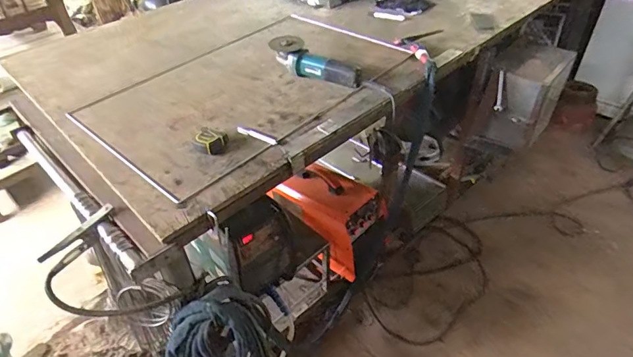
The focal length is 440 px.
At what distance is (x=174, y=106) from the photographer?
1.252 meters

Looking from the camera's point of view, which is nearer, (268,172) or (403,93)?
(268,172)

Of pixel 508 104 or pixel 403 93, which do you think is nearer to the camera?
pixel 403 93

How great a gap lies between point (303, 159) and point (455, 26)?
2.871ft

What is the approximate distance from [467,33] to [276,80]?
69.7 centimetres

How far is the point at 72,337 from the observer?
193.1 centimetres

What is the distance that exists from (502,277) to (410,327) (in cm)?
38.9

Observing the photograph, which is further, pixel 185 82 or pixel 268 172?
pixel 185 82

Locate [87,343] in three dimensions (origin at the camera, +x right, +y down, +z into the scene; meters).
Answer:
(-0.948, 0.682, 1.825)

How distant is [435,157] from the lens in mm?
1435

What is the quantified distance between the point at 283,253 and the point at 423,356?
2.120ft

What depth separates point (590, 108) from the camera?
7.355 feet

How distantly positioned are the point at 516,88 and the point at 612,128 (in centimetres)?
96.5

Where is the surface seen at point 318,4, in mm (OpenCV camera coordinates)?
(7, -713, 1814)

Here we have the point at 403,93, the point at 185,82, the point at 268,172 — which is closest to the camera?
the point at 268,172

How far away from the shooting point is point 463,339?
147.5 cm

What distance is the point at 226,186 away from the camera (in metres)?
0.981

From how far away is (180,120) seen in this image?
117.0cm

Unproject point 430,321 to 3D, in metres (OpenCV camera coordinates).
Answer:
(0.396, 0.494, 1.529)

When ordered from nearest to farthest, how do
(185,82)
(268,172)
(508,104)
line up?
(268,172) < (185,82) < (508,104)

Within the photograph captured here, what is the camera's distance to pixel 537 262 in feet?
5.480

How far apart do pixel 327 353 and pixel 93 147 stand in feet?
3.070

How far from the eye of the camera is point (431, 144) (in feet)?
5.050
